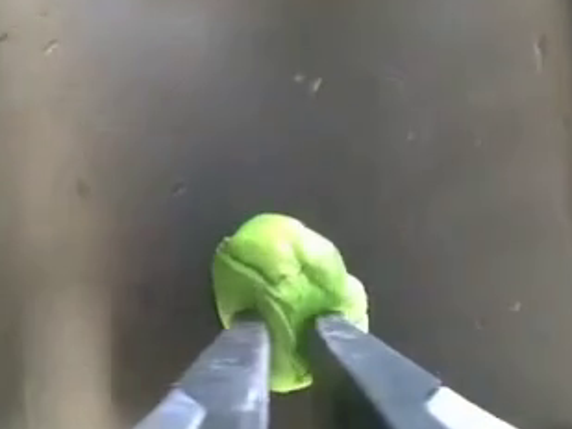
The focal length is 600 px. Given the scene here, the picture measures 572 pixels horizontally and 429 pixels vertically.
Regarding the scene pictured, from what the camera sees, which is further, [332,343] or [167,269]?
[167,269]

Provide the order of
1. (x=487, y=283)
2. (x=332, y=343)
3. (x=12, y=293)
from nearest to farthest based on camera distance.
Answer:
(x=332, y=343)
(x=12, y=293)
(x=487, y=283)

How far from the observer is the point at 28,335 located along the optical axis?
4.96 inches

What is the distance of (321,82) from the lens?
13.9cm

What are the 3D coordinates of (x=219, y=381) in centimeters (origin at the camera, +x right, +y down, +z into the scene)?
(-0.8, 2.1, 7.3)

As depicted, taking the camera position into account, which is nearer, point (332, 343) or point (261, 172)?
point (332, 343)

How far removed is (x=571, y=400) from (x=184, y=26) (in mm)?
128

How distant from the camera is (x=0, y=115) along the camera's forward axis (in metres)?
0.126

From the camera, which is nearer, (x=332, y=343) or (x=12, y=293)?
(x=332, y=343)

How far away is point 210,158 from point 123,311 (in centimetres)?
4.0

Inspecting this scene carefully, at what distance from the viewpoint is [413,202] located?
14.3 cm

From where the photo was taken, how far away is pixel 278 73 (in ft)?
0.452

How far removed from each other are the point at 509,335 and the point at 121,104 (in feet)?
0.348

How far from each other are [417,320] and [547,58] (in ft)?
0.232

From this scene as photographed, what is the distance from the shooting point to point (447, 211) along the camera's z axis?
0.144 meters

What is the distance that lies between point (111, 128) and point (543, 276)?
4.23 inches

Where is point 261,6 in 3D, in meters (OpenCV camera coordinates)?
(-0.006, -0.047, 0.137)

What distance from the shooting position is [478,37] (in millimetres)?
146

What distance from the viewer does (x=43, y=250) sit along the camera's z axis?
0.417 feet

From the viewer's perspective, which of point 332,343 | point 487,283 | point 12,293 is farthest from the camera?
point 487,283

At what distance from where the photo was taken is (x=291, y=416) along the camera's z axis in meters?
0.136

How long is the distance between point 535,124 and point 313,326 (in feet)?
0.277

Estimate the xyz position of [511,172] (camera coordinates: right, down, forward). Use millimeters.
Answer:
(54, -10, 147)
